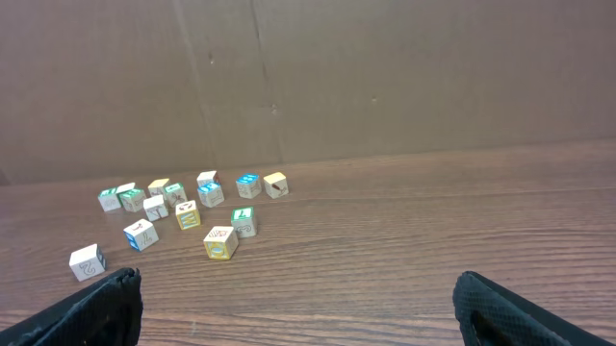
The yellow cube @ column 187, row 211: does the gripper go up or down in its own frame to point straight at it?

Down

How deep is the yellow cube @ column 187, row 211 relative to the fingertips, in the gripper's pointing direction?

32.9 centimetres

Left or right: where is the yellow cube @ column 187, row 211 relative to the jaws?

Left

